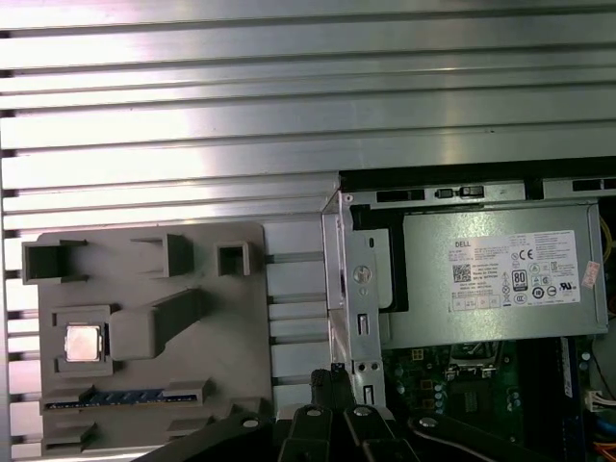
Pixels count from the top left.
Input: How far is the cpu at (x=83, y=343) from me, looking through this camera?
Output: 34.9 centimeters.
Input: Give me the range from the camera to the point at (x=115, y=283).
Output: 36.5 centimeters.
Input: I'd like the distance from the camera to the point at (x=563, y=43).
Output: 39.1 centimeters.
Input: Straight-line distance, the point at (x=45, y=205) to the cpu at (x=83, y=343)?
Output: 14.2 centimeters.
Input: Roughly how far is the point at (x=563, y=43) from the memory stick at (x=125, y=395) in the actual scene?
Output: 55.8 centimeters.
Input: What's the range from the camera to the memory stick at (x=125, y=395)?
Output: 35.1 centimeters.
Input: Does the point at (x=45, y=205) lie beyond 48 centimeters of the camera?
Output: No.
